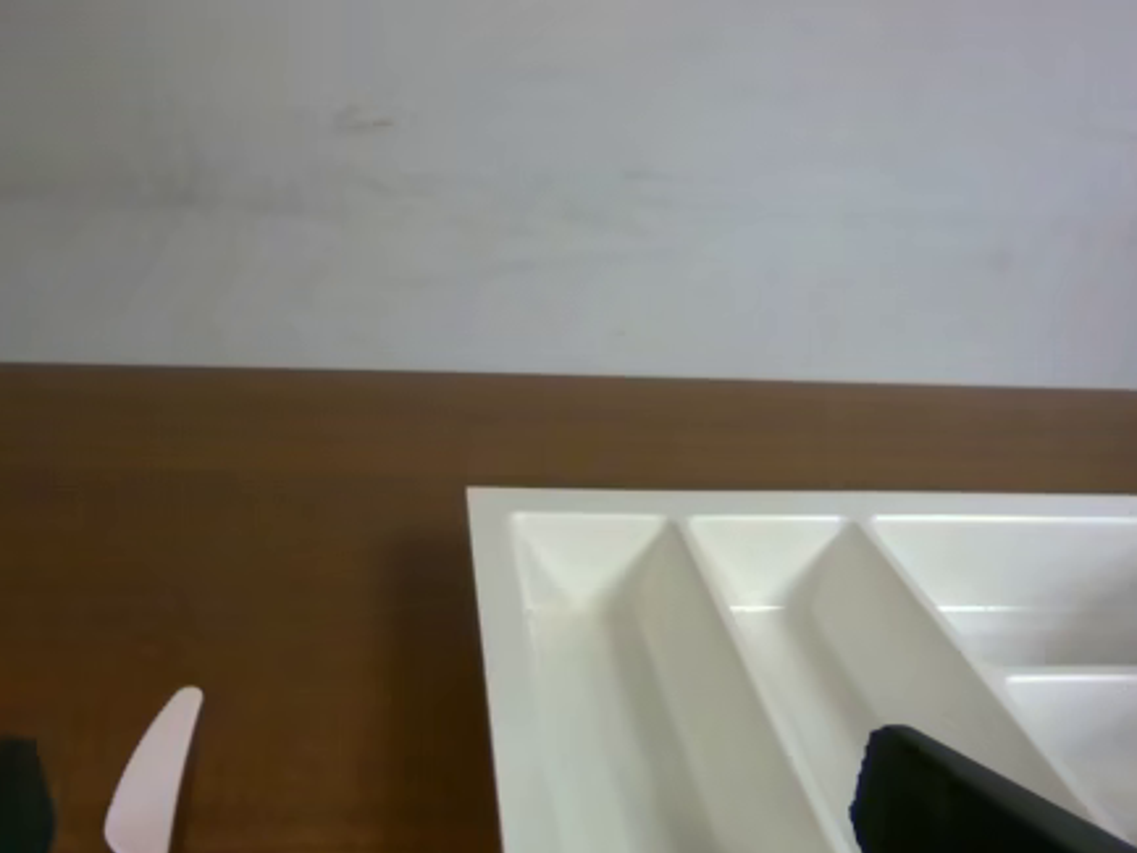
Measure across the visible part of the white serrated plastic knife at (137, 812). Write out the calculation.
True size ≈ 2.2 cm
Edges: (111, 808), (173, 819)
Size in the image = √((173 - 111)² + (819 - 808)²) = 63 px
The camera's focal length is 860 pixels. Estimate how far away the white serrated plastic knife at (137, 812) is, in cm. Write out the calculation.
Depth = focal length × true size / size in the image = 860 × 2.2 / 63 = 30.0 cm
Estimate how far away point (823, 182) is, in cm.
57.3
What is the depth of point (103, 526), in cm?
43.4
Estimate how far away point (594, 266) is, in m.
0.594
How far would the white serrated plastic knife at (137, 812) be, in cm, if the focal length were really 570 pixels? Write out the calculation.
Depth = focal length × true size / size in the image = 570 × 2.2 / 63 = 19.9 cm
